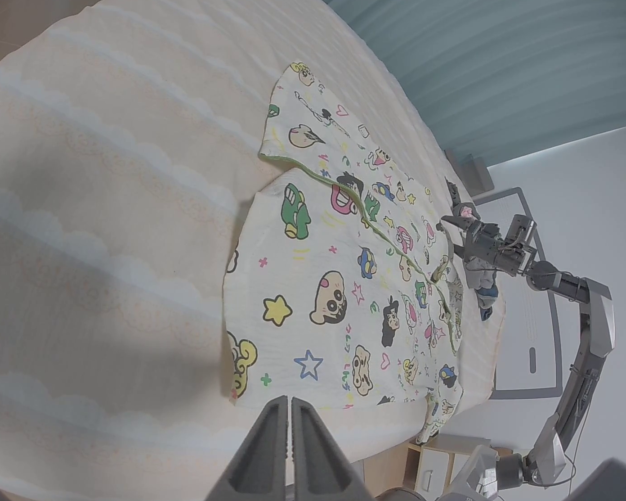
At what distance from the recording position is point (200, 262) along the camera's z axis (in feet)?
0.444

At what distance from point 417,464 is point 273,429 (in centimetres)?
160.9

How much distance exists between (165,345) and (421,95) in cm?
186.2

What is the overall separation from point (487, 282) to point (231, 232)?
39.54 inches

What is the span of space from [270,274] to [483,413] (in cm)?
174.6

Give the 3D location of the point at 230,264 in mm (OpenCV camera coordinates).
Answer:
(-54, 9, 148)

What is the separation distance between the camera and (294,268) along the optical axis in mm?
173

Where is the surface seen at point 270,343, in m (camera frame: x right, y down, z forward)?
(-0.029, 0.064, 0.149)

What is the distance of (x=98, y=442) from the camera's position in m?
0.060

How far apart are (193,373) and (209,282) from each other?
0.056 meters

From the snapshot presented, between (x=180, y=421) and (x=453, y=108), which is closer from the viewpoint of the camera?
(x=180, y=421)

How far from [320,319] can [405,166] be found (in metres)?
0.508

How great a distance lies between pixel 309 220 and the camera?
204 mm

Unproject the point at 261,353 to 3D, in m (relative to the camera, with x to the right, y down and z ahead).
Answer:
(-0.034, 0.067, 0.141)

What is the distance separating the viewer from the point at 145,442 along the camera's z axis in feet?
0.250

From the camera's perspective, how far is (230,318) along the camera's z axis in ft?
0.444

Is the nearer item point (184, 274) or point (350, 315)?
point (184, 274)

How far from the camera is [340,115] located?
1.094 feet

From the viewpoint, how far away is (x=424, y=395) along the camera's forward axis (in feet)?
1.040

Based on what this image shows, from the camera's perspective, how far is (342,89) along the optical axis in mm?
420

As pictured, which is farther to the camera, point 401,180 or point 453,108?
point 453,108

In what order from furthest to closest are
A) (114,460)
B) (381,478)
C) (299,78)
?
(381,478), (299,78), (114,460)

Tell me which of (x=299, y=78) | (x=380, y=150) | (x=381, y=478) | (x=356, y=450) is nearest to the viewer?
(x=356, y=450)
